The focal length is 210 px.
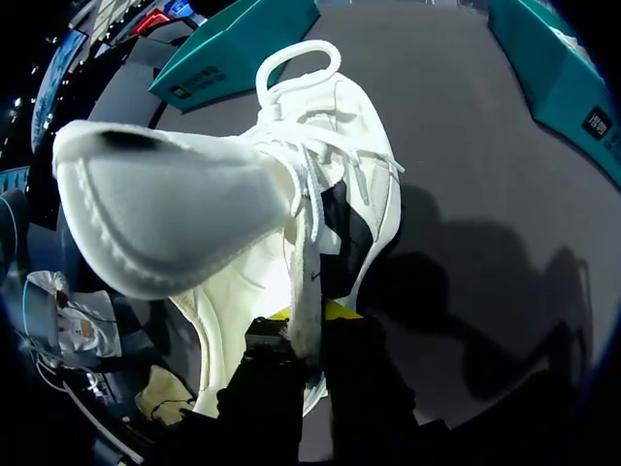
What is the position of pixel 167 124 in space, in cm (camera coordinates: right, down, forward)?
(-48.3, -32.4, 48.8)

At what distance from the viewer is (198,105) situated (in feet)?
1.31

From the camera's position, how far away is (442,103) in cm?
17.9

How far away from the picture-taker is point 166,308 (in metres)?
0.31

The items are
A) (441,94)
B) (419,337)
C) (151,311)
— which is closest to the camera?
(419,337)

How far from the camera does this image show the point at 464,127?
0.545 feet

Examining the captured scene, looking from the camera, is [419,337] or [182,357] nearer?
[419,337]

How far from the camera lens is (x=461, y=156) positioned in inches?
6.50

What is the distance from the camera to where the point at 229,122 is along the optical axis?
32.0cm

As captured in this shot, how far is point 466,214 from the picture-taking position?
157 mm

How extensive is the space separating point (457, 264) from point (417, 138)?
135mm

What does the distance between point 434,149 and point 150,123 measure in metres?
2.56

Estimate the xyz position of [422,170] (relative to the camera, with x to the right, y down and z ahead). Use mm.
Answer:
(107, -53, 181)

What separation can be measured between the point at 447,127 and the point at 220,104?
1.371ft

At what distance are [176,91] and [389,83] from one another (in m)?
0.46

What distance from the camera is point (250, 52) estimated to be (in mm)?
224

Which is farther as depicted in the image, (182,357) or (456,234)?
(182,357)

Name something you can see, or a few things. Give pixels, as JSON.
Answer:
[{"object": "shoe", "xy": [290, 164]}]
